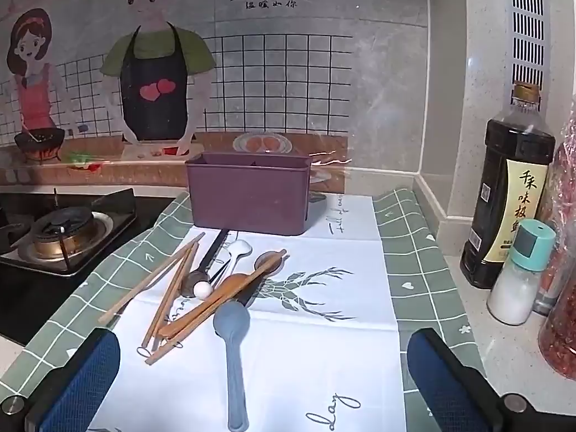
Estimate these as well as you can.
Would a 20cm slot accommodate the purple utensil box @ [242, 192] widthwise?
yes
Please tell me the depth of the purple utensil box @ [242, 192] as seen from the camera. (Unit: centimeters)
approximately 50.1cm
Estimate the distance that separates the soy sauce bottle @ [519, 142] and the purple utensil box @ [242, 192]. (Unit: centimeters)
approximately 38.0cm
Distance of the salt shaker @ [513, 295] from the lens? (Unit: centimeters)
approximately 30.2cm
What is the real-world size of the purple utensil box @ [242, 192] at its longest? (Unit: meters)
approximately 0.184m
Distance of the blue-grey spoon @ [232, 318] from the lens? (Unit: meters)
approximately 0.332m
